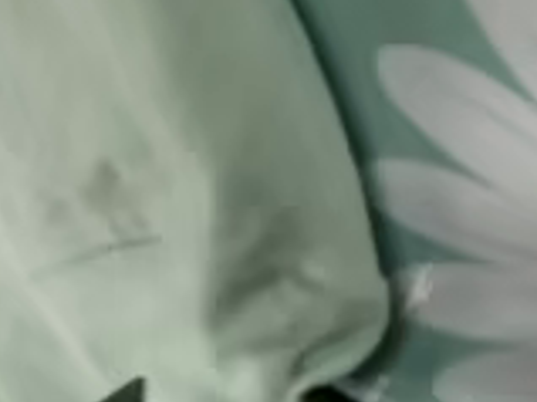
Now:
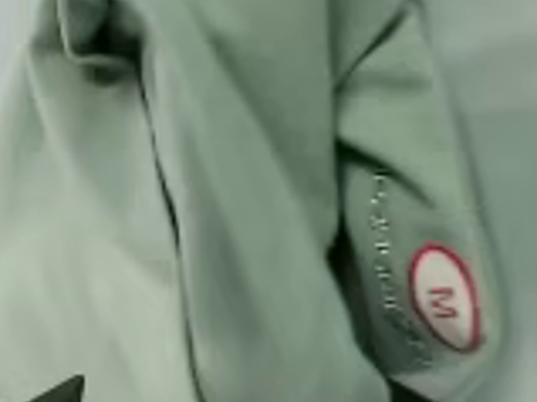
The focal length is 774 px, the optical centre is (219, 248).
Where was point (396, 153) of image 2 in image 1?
out of view
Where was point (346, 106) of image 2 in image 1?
out of view
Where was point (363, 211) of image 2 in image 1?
out of view
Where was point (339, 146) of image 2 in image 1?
out of view
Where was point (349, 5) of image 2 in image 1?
out of view
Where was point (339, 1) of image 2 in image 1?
out of view
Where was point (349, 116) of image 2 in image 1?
out of view
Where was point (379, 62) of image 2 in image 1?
out of view
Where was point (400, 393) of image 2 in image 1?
on the gripper
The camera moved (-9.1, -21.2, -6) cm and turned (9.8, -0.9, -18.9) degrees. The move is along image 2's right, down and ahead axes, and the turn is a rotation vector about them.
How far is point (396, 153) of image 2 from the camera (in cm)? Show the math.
Match in image 1: out of view, so can't triangulate
Depth by eye ~ 17.7 cm
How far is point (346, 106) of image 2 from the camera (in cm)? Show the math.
Match in image 1: out of view, so can't triangulate
Depth by eye ~ 18.5 cm
